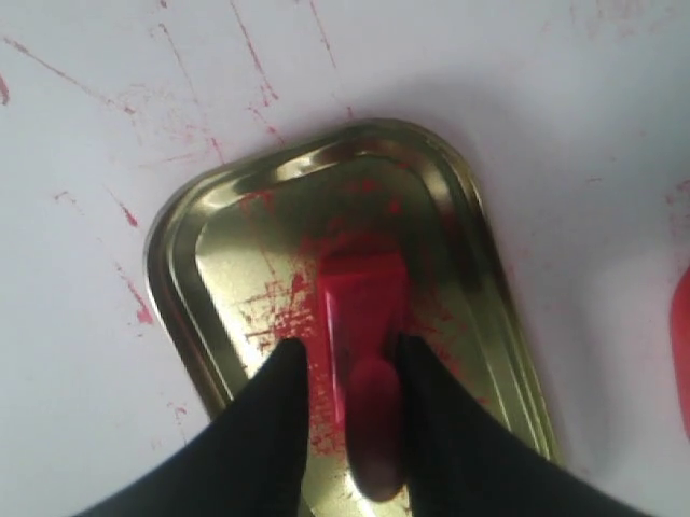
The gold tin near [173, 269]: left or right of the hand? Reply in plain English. Looks like left.
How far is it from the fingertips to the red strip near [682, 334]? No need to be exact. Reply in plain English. Estimated at 89 mm.
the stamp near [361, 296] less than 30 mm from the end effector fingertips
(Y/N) Y
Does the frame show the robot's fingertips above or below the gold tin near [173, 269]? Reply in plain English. The robot's fingertips appear below the gold tin near [173, 269] in the frame.
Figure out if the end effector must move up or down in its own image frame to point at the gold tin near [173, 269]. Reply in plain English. Move the hand up.
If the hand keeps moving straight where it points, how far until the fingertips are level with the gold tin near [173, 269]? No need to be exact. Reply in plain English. That'd be 27 mm.
